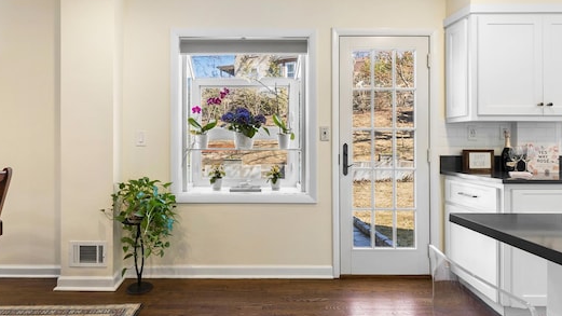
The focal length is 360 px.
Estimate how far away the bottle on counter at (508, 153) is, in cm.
284.2
